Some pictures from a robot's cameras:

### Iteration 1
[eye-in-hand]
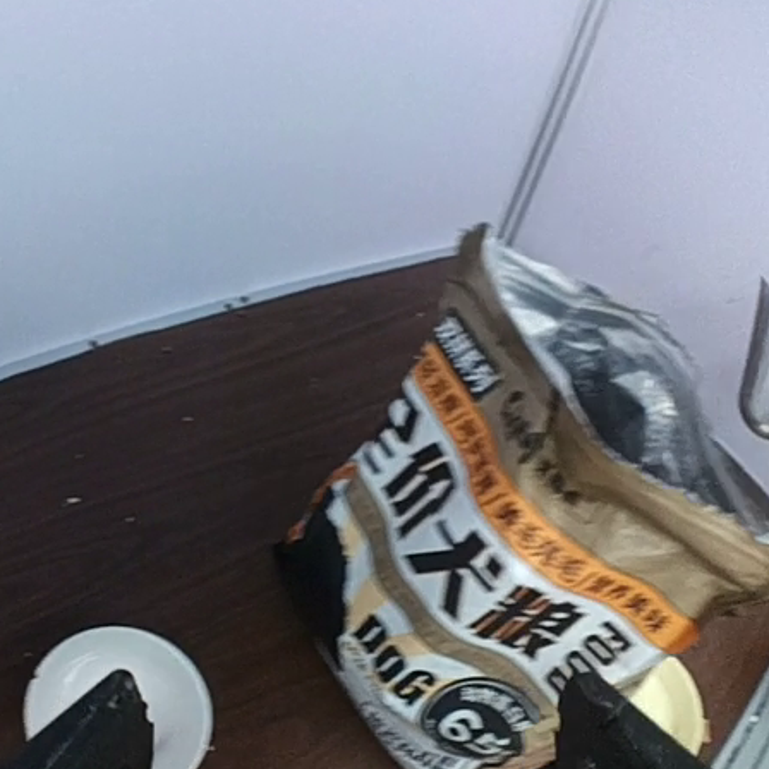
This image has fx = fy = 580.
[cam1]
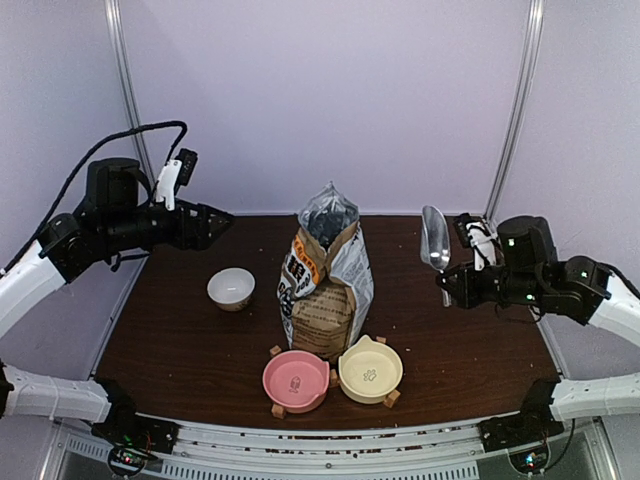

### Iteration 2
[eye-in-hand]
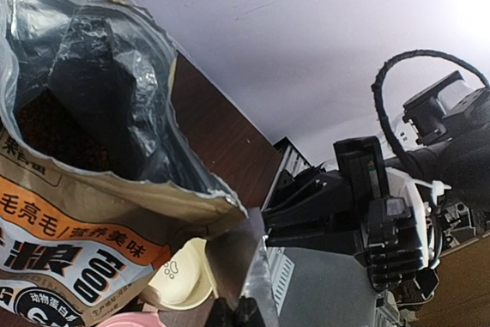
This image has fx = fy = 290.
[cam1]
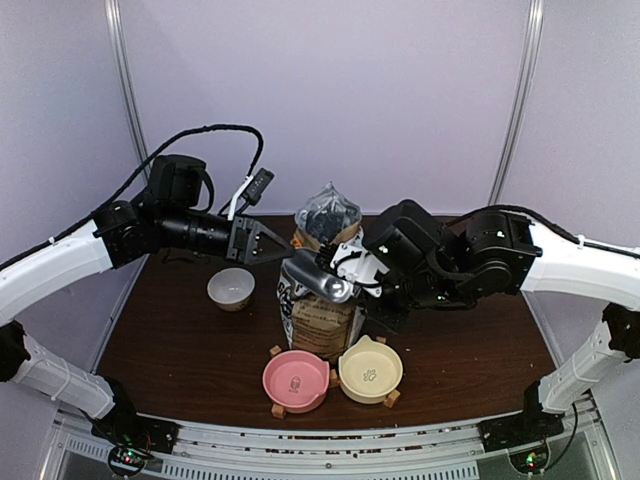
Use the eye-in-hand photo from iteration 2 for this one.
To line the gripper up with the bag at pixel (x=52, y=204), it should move 86 millimetres to the left and 20 millimetres up.
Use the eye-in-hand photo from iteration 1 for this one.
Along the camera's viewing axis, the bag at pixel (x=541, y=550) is 222 millimetres out.
